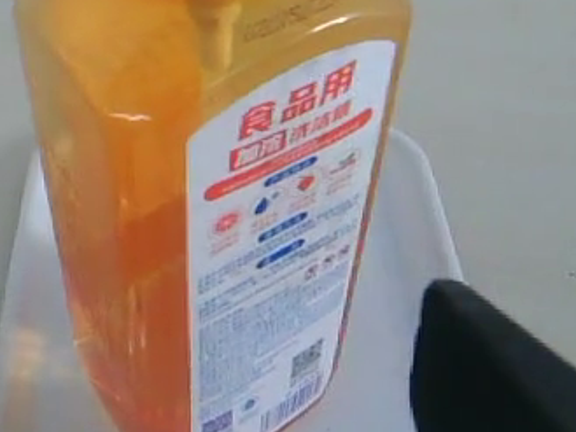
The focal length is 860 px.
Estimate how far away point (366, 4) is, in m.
0.193
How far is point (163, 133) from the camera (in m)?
0.188
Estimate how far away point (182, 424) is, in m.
0.279
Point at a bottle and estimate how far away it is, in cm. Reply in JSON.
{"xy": [214, 27], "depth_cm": 18.4}
